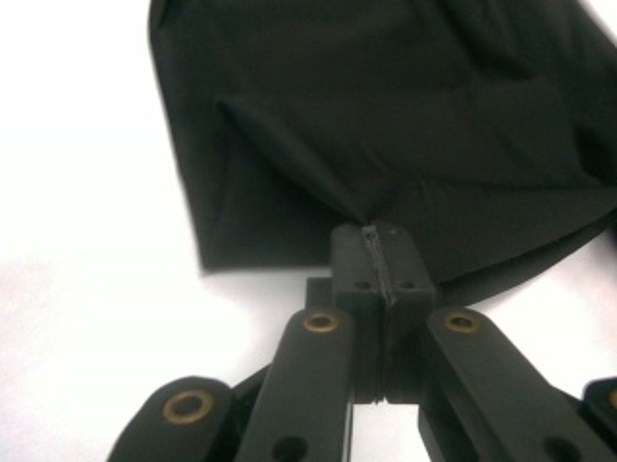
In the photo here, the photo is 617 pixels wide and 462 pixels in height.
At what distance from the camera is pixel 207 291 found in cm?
14.3

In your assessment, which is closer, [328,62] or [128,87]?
[128,87]

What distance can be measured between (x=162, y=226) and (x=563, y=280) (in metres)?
0.200

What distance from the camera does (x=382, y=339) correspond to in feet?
0.263

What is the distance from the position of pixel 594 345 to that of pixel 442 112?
14.4 centimetres

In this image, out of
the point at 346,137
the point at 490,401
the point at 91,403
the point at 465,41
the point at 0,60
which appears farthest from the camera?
the point at 465,41

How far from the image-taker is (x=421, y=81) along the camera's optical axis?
0.743 ft

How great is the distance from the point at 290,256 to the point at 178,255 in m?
0.039

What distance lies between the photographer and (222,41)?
7.23 inches

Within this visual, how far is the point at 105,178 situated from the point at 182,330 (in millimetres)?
58

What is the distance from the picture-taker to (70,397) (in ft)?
0.388

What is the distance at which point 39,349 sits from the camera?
0.120 m

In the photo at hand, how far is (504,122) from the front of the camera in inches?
9.14

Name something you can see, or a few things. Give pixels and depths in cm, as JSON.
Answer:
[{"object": "cloth", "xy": [396, 199], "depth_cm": 17.2}]

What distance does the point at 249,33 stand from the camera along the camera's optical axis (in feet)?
0.626

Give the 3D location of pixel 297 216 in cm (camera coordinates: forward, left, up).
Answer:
(15.7, 0.4, 0.5)

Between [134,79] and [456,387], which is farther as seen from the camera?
[134,79]

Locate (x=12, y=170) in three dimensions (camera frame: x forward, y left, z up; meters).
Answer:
(0.134, 0.093, 0.019)
